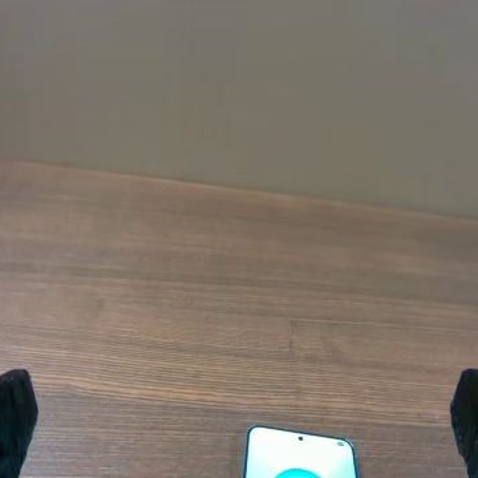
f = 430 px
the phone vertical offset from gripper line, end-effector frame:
Down by 162 mm.
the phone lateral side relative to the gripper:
Right.
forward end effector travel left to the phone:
109 mm.
